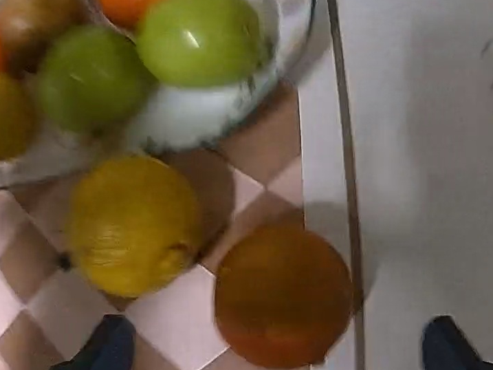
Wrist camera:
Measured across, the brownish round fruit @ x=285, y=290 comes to 4.9 cm.
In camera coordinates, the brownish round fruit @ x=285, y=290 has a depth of 14.0 cm.
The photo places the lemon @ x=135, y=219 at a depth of 15.8 cm.
